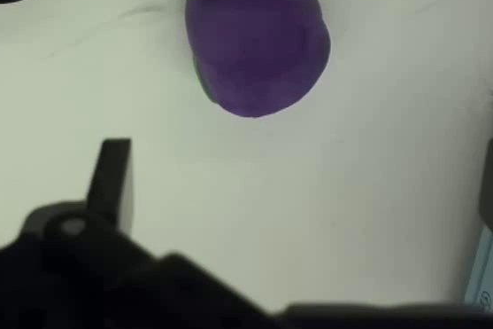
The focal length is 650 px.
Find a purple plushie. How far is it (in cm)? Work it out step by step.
Location: (255, 22)
Endpoints: (192, 50), (319, 7)
Size in the image = √((319 - 192)² + (50 - 7)²) = 134 px
Real size ≈ 7.0 cm
Depth = focal length × real size / size in the image = 650 × 7.0 / 134 = 34.0 cm
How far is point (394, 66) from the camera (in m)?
0.383
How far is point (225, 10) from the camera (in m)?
0.321
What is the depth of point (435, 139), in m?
0.399
